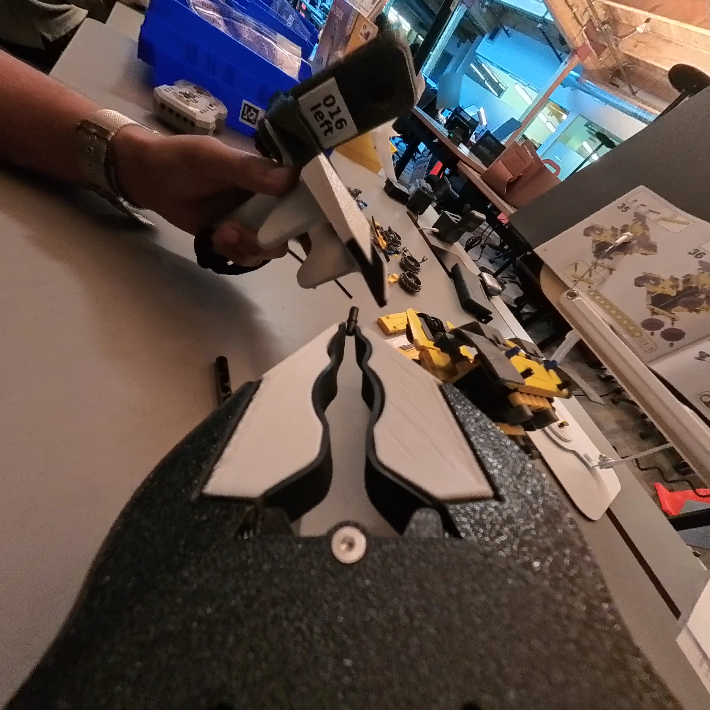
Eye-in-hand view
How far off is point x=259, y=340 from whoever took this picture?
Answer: 25.0 cm
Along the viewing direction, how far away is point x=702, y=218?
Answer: 30.7 cm
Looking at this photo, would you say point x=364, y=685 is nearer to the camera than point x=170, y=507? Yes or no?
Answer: Yes
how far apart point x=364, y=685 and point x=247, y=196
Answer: 25.3 cm
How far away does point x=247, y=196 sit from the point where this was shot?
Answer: 21.8 cm
